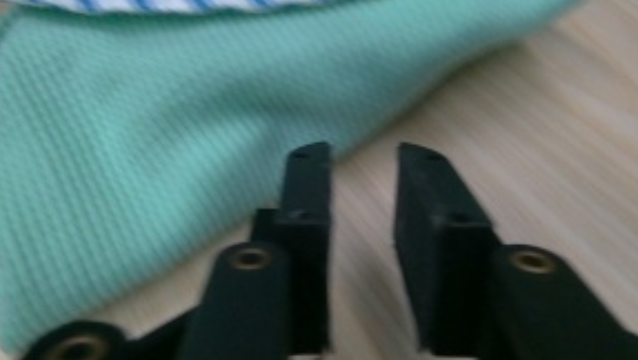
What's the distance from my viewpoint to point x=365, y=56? 4.5in.
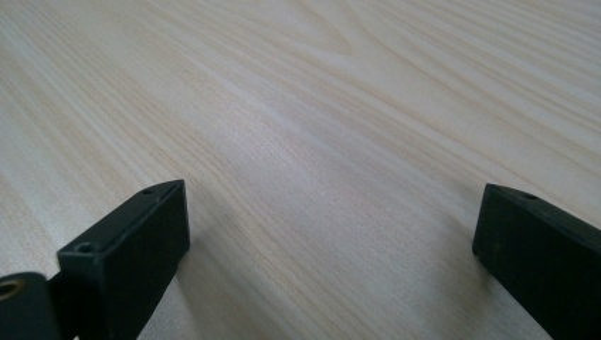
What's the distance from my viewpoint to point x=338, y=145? 4.6in.
